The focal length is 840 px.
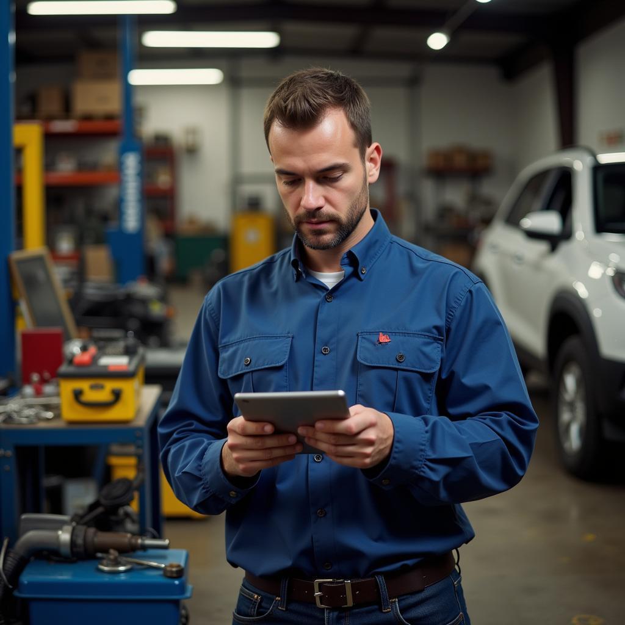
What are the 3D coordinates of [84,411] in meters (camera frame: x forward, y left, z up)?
(2.64, 0.72, -0.31)

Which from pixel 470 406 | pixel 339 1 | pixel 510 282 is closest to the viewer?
pixel 470 406

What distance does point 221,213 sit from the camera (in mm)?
15781

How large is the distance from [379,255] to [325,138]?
0.78 feet

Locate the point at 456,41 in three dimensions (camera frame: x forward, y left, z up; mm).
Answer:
(14391, -2483, 4655)

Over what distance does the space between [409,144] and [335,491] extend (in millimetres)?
14844

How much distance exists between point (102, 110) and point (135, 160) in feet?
18.4

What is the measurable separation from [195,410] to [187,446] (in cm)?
8

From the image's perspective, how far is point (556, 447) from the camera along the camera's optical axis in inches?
184

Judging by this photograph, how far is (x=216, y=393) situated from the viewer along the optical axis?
1.59 meters

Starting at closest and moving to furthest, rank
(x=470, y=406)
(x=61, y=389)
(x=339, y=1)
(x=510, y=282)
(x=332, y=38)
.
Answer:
(x=470, y=406)
(x=61, y=389)
(x=510, y=282)
(x=339, y=1)
(x=332, y=38)

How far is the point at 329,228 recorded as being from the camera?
1.50m

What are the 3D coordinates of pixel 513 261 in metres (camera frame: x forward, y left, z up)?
(5.25, -1.26, 0.32)

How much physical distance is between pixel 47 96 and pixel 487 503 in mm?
11502

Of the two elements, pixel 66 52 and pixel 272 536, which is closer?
pixel 272 536

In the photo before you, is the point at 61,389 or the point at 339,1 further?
the point at 339,1

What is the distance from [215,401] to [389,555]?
43 centimetres

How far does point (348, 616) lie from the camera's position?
4.72 ft

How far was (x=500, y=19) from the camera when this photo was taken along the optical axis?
37.3 ft

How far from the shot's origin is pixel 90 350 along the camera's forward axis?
2906mm

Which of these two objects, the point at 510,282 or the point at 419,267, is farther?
the point at 510,282

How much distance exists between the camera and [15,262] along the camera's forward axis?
3.29m

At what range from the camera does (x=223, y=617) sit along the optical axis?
9.77 ft
